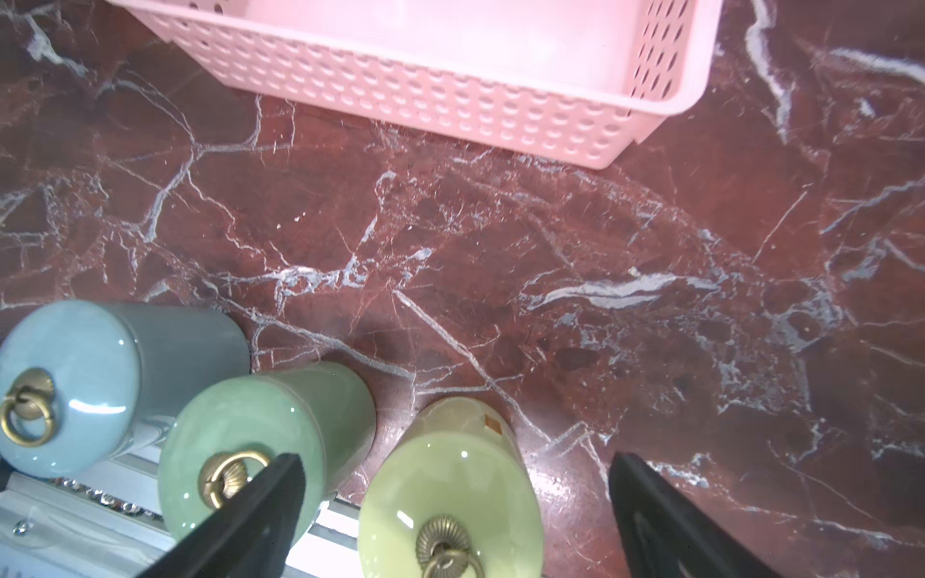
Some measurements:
Q1. Estimate how far the pink basket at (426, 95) sits to the left or right of the gripper tips. Measure in centimetres.
A1. 1.9cm to the left.

Q2. How far does the arm still need to advance before the fingertips are even with the pink basket? Measure in centimetres.
A2. ~16.4cm.

